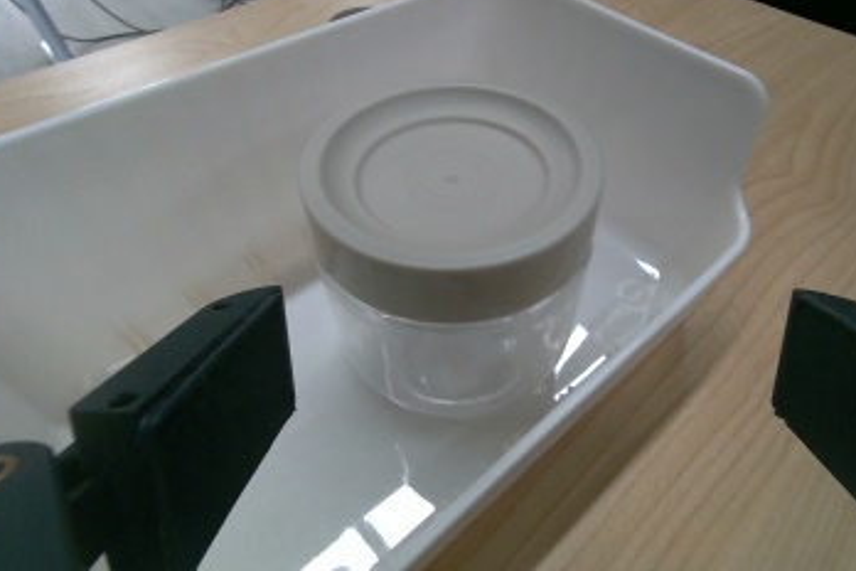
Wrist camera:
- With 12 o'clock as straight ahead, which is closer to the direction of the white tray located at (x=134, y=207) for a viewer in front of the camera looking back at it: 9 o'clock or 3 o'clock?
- 3 o'clock
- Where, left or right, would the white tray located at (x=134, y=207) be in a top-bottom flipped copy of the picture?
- left
